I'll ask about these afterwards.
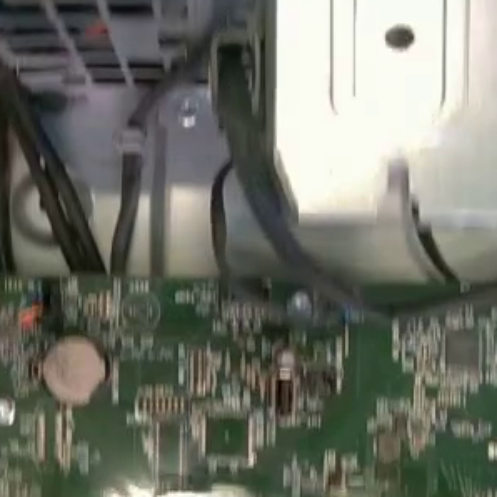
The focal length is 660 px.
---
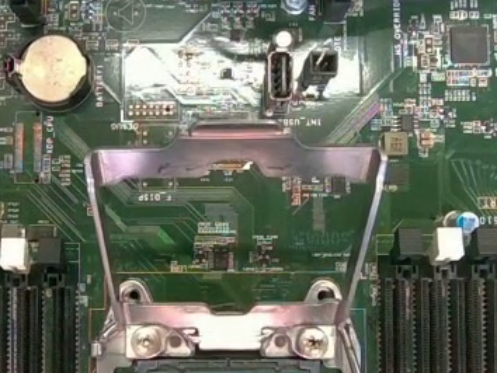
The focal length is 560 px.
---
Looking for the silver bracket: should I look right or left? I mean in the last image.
Left.

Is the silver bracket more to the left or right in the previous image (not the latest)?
Right.

